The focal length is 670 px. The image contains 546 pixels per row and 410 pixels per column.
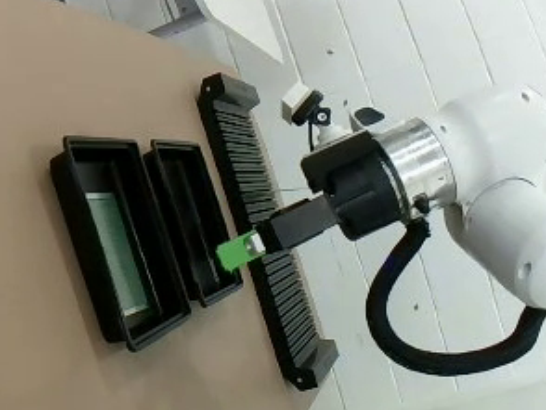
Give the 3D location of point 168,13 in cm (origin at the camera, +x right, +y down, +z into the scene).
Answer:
(-36.8, -69.5, 234.3)

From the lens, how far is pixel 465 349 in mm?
2030

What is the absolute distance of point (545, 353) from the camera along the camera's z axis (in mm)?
1960

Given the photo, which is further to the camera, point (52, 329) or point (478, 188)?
point (478, 188)

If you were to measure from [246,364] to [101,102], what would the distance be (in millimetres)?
372

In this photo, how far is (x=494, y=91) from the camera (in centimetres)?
61.0

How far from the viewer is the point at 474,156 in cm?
58.1

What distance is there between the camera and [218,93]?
0.96 metres

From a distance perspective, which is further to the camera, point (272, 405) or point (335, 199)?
point (272, 405)

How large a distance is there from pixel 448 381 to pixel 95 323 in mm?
1718

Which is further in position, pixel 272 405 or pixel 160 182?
pixel 272 405

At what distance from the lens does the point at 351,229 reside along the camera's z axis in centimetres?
58.5

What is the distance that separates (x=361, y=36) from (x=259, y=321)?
146.0cm

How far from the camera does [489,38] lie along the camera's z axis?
2041 millimetres

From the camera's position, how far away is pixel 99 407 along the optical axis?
0.51 meters

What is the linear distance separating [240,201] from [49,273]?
0.47 m

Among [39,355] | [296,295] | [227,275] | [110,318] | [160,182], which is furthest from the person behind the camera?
[296,295]

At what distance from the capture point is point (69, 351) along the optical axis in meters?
0.50

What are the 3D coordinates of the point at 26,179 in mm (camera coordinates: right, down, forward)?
(-197, -25, 518)

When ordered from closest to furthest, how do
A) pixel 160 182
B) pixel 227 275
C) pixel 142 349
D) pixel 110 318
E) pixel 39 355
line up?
pixel 39 355, pixel 110 318, pixel 142 349, pixel 160 182, pixel 227 275

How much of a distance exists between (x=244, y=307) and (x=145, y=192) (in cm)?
27.9

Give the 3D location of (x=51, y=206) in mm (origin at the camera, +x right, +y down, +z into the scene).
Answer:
(-183, -1, 536)

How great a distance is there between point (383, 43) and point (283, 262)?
1.30 m
